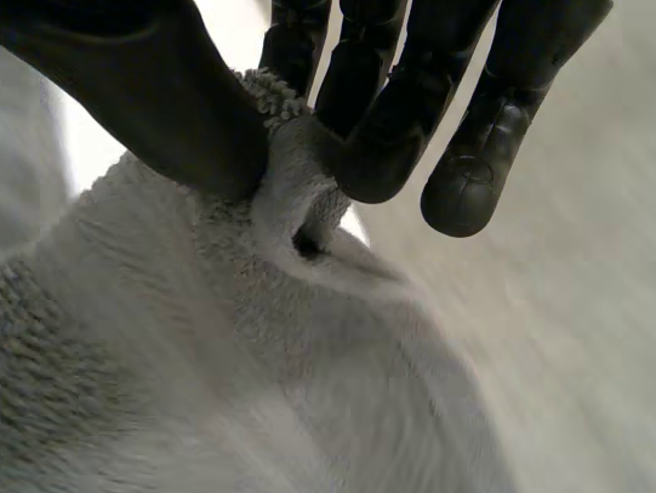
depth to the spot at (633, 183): 54.7cm
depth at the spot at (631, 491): 52.6cm
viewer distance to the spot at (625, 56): 56.0cm
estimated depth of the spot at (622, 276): 54.6cm
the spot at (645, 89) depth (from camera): 54.8cm
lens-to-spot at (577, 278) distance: 57.0cm
